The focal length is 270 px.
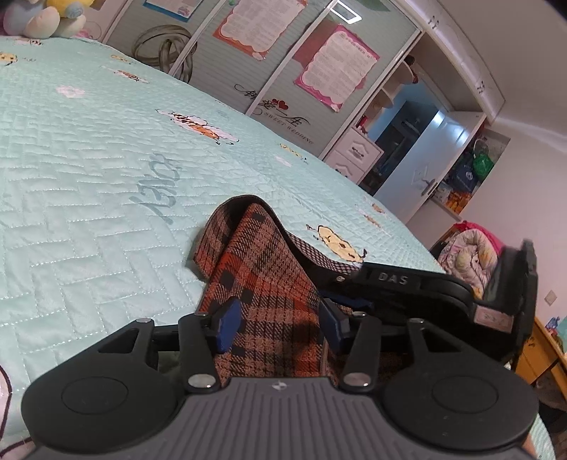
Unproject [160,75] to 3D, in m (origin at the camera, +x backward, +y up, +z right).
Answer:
(-0.711, 0.570, -0.410)

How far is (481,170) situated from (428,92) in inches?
45.86

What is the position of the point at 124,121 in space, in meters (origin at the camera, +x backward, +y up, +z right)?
(-0.269, 0.152, -0.199)

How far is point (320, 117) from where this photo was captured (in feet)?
6.043

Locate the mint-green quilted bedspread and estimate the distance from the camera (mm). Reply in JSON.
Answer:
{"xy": [82, 184], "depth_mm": 149}

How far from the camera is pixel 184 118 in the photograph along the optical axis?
1.451 ft

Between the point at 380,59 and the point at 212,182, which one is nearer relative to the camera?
the point at 212,182

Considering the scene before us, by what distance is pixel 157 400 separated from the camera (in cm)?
5.1

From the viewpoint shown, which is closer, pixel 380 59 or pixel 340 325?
pixel 340 325

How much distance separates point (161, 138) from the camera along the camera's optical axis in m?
0.297

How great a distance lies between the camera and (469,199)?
6.709 ft

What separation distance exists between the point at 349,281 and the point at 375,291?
2.3 centimetres

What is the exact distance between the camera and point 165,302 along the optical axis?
0.130m

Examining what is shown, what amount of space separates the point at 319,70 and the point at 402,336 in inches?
80.31

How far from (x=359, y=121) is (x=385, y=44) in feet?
2.418

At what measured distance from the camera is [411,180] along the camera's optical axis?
251.2 cm

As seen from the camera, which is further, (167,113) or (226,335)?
(167,113)

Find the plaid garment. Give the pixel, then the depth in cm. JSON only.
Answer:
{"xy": [262, 283], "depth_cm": 18.3}

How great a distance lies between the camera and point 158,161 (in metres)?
0.246
